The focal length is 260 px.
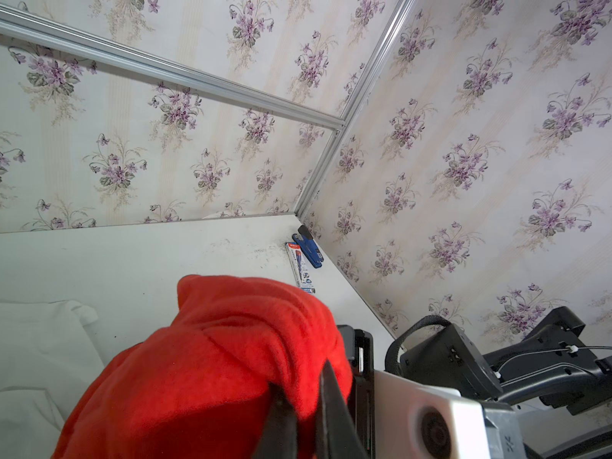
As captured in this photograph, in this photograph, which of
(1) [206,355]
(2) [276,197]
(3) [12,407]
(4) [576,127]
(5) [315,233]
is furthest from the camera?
(5) [315,233]

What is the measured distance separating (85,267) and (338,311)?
0.638 metres

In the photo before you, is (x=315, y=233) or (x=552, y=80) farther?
(x=315, y=233)

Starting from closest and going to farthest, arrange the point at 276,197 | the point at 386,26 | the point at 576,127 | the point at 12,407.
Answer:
the point at 12,407, the point at 576,127, the point at 386,26, the point at 276,197

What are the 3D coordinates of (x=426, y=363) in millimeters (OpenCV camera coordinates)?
(103, 107, 221)

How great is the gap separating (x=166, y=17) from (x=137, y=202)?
414 millimetres

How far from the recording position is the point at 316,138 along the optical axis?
949 millimetres

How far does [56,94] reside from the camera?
489 millimetres

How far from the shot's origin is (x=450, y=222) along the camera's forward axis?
2.520 ft

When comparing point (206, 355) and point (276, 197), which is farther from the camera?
point (276, 197)

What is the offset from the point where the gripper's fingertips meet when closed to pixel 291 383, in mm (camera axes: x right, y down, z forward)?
(-4, -9, -21)

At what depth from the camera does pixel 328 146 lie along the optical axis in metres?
0.997

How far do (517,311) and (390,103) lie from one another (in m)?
0.682

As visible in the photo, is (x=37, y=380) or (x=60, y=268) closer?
(x=37, y=380)

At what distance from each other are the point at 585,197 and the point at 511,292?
26.2 cm

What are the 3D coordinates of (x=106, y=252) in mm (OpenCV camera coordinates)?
(-455, 49, 595)

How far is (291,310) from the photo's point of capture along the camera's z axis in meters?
0.087

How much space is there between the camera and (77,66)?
19.04 inches

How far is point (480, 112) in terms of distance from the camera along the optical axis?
2.272ft

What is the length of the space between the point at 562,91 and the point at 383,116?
445mm

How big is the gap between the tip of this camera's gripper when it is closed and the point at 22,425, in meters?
0.448

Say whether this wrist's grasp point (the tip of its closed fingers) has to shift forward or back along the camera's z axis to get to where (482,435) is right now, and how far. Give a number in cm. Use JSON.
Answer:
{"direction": "forward", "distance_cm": 1.9}

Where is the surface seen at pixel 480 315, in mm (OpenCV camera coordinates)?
(502, 230, 734)

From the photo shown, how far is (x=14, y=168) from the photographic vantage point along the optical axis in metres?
0.508

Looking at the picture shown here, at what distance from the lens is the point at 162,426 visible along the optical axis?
73mm

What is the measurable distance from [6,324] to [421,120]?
3.317 ft

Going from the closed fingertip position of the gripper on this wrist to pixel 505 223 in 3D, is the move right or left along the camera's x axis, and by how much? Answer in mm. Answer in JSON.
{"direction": "right", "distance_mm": 531}
